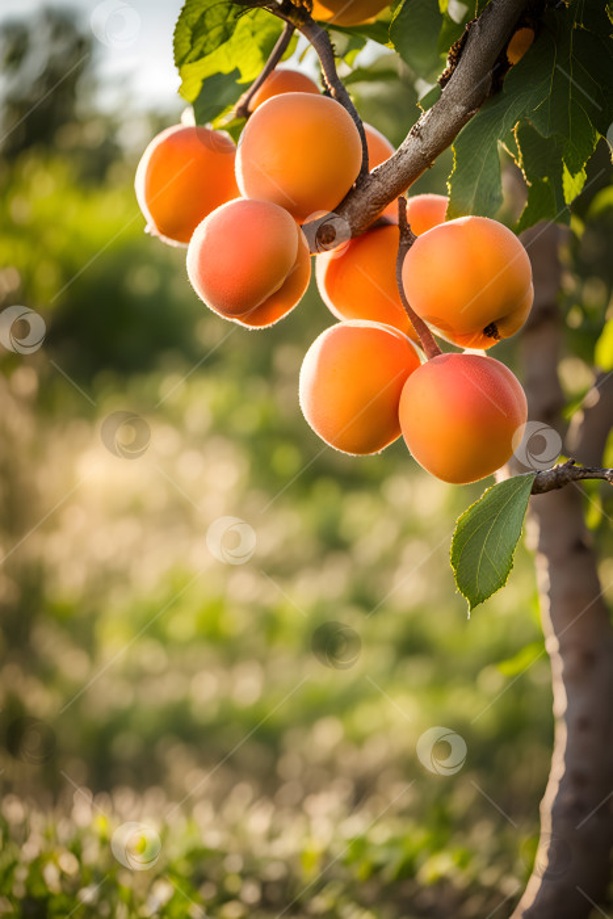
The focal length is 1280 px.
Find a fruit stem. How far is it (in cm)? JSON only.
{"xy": [403, 297], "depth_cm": 45.3}
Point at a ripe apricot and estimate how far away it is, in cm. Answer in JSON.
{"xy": [356, 385], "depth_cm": 44.2}
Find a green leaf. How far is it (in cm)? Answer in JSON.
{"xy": [490, 538], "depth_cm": 43.8}
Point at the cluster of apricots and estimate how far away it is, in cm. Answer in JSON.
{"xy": [349, 280], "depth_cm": 47.5}
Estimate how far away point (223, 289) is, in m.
0.44
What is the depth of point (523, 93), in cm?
44.7
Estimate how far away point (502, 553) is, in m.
0.43
